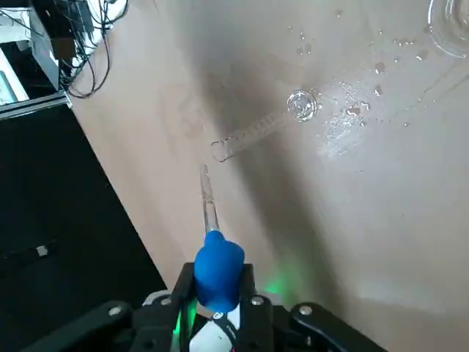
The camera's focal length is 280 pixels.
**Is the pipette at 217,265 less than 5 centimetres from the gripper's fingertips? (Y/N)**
Y

